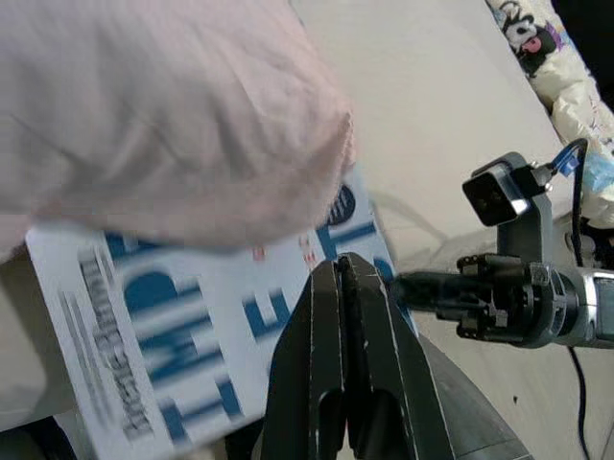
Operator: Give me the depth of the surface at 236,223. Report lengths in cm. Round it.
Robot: 23 centimeters.
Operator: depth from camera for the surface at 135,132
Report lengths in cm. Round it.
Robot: 15 centimeters.
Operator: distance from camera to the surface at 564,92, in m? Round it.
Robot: 1.00 meters.
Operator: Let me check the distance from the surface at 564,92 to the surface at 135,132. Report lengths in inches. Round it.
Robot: 46 inches.
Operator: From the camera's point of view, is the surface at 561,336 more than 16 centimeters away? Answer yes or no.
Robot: Yes.
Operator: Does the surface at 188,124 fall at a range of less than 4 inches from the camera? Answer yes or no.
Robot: No.
